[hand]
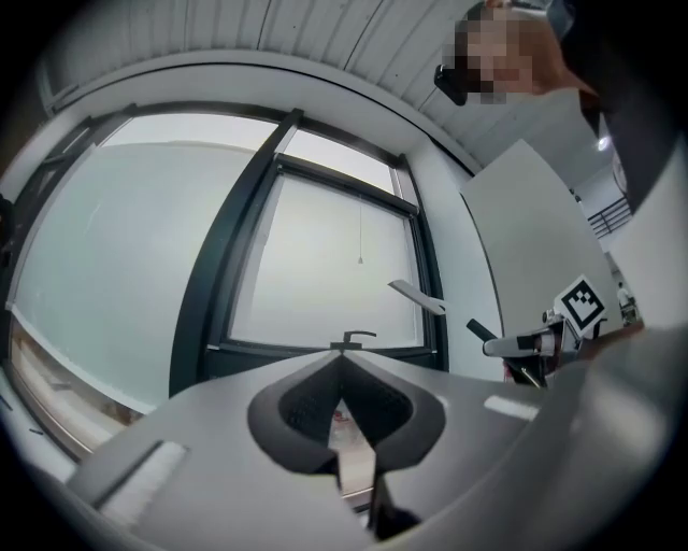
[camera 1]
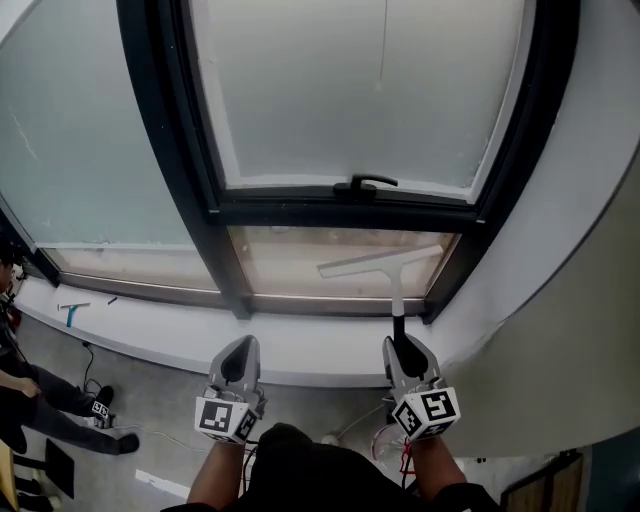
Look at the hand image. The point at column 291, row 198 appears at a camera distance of 67.7 cm.
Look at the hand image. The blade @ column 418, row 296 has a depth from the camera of 28.6 cm.
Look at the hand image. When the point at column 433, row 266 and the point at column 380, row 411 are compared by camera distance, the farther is the point at column 433, row 266.
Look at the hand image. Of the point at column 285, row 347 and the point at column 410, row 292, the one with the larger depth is the point at column 285, row 347.
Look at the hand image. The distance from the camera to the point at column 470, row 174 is 130.4 cm.
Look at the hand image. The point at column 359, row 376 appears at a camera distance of 8.7 cm.
